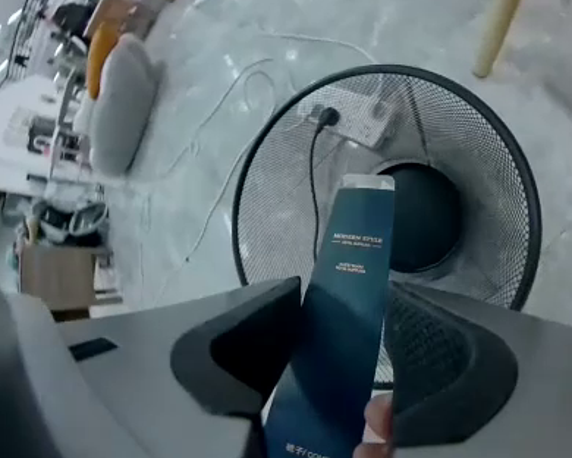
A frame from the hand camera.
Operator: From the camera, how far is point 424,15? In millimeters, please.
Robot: Approx. 261 mm.
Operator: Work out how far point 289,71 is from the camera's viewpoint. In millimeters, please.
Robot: Approx. 496 mm.
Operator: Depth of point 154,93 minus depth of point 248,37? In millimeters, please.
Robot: Approx. 560 mm.
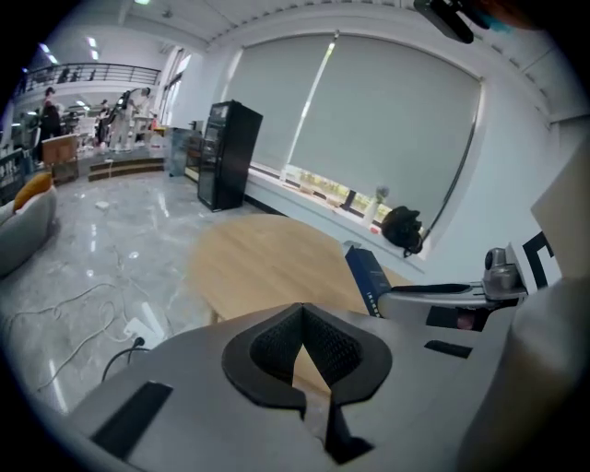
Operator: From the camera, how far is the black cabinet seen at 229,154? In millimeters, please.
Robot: Approx. 1073 mm.
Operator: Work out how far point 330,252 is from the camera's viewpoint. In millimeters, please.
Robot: Approx. 466 mm.
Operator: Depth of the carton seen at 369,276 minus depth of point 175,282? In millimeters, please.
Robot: Approx. -409 mm.
